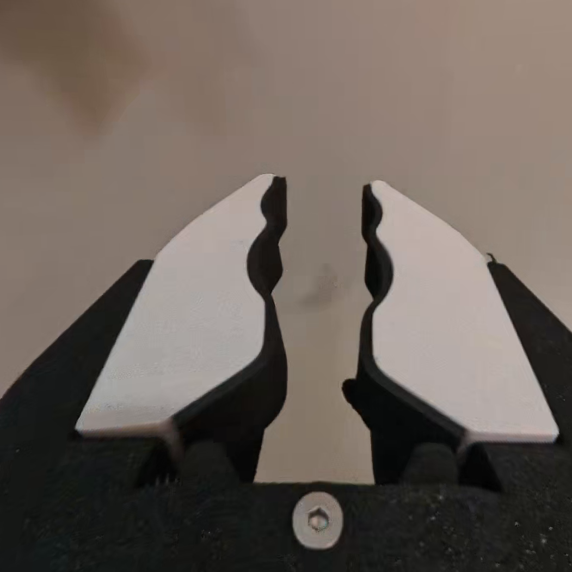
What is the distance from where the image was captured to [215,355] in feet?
0.251

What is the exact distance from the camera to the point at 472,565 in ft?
0.163

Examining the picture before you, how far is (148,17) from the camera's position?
0.532 feet

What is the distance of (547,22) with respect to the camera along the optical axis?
0.148m

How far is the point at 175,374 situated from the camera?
0.244 feet

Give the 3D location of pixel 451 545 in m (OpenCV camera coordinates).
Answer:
(0.018, 0.027, 0.051)

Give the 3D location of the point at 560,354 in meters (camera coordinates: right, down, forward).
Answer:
(0.046, 0.011, 0.073)

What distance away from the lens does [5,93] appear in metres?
0.179

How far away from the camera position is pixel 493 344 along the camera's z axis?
7.5 cm

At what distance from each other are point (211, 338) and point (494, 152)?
0.150 meters

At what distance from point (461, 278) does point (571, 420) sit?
32mm

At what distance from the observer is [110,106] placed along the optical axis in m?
0.178

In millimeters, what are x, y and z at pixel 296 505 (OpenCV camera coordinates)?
(2, 25, 55)

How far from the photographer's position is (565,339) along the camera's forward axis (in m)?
0.074
